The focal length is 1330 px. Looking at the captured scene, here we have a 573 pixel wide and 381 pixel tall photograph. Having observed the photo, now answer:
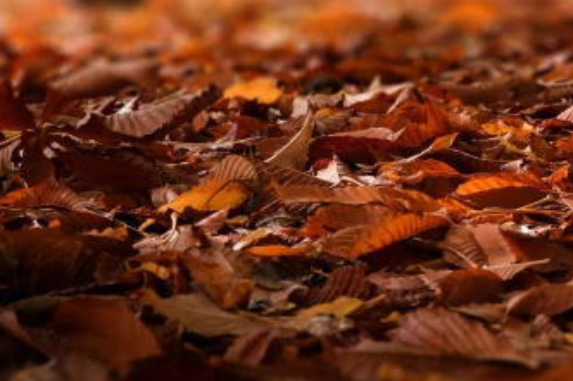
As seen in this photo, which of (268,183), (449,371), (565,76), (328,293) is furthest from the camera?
(565,76)

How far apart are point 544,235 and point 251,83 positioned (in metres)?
1.50

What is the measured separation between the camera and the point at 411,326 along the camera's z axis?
6.62ft

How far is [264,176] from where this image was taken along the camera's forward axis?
2.82 metres

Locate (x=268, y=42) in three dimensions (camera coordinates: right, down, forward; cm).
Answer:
(-7, -59, 524)

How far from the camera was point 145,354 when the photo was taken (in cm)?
198

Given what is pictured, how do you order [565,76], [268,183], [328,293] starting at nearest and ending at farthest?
[328,293]
[268,183]
[565,76]

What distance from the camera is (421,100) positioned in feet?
11.2

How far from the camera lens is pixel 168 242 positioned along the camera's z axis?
8.16 feet

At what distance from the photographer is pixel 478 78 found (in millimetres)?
3980

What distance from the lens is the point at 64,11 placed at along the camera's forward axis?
27.6 ft

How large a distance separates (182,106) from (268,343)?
1.42m

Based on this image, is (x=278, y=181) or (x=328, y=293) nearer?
(x=328, y=293)

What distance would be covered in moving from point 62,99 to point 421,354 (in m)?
1.89

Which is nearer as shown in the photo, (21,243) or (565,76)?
(21,243)

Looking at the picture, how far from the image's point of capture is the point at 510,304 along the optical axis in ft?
7.02

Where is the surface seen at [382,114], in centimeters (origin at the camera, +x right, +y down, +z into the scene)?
(24, -19, 332)

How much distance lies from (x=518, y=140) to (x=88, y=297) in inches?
51.5

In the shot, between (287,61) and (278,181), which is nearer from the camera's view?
(278,181)

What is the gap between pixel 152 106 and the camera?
132 inches

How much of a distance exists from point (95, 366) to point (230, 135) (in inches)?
54.6

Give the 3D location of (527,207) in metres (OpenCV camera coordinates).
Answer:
(0.48, 0.03, 2.60)

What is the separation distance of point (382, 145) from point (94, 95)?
3.82ft
